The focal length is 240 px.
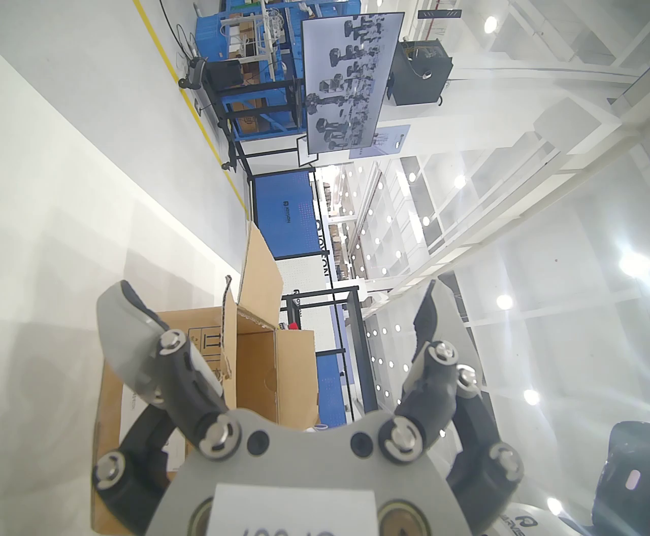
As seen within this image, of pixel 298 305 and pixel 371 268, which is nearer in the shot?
pixel 298 305

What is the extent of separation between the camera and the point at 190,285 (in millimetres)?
500

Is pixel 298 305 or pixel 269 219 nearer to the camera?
pixel 298 305

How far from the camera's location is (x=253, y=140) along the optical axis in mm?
3466

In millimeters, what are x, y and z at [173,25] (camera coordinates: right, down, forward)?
(-1133, -2039, 1828)

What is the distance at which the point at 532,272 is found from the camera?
13.648 ft

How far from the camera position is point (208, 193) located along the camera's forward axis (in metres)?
2.31

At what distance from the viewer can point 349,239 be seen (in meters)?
6.06

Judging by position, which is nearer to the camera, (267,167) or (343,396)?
(343,396)

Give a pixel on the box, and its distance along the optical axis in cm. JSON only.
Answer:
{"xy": [255, 356], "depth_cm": 55.6}

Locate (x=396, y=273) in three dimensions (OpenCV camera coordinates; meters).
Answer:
(2.130, 0.025, 6.019)

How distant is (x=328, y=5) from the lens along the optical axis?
2.36 m

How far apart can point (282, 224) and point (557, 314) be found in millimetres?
4794

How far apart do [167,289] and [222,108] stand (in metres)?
2.75

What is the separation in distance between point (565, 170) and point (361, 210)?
360.0 cm

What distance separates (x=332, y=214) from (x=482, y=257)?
10.694ft

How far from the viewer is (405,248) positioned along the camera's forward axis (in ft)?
18.77

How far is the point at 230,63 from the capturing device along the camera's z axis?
6.802 ft
